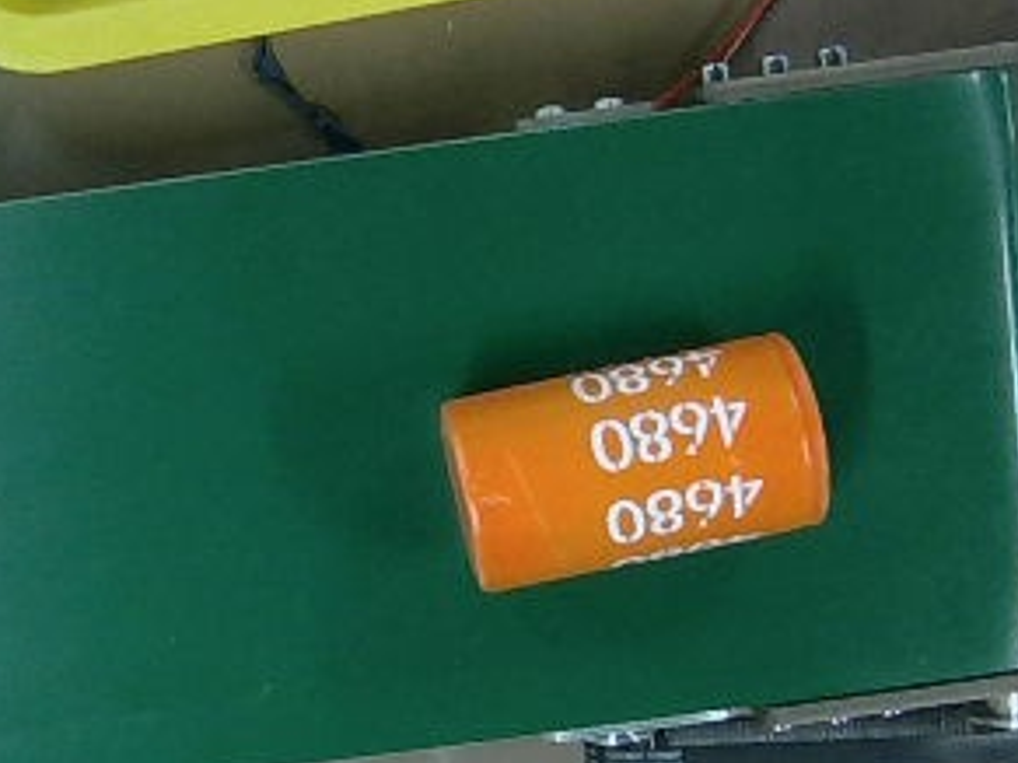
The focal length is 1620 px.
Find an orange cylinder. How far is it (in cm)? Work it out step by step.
Pixel: (676, 453)
Edge pixels: (459, 499), (819, 424)
Span in the image = √((819 - 459)² + (499 - 424)²) = 368 px
Actual span ≈ 8.5 cm
Distance = focal length × actual span / span in the image = 1620 × 8.5 / 368 = 37.4 cm
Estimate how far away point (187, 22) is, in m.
0.423
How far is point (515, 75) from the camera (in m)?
0.456
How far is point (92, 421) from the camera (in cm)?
39.6
